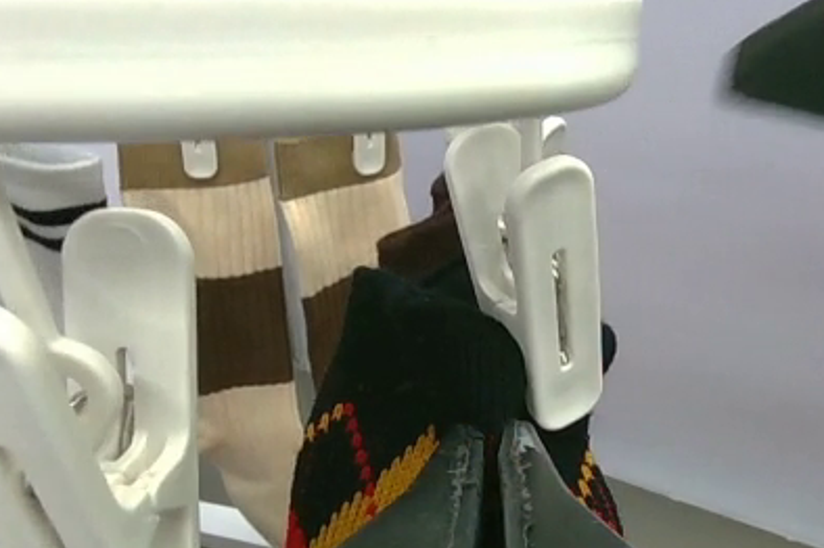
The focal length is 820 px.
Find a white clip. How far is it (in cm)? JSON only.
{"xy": [523, 220], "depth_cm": 12.7}
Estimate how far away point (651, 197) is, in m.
0.64
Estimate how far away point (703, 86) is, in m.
0.58
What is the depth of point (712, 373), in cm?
67.7
